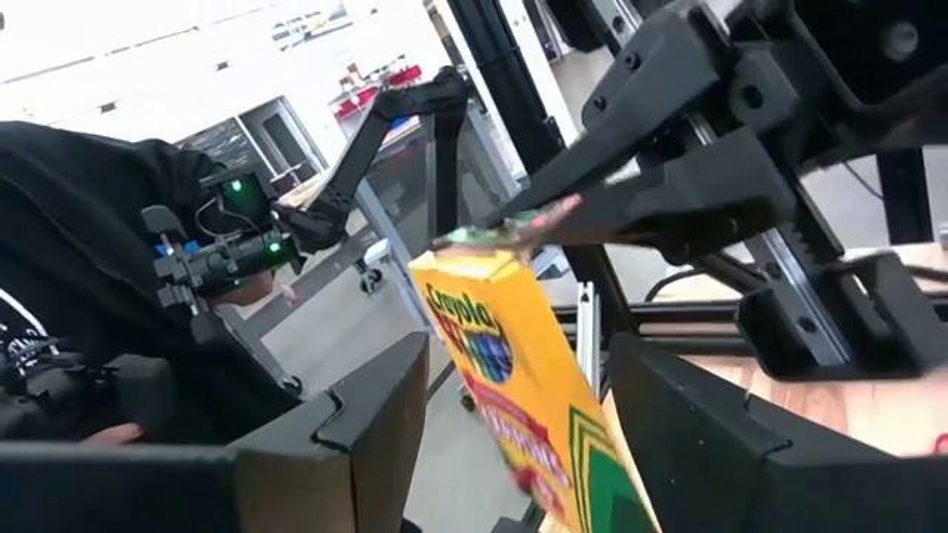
Estimate how far from the lens the box at pixel [510, 356] is.
111 mm
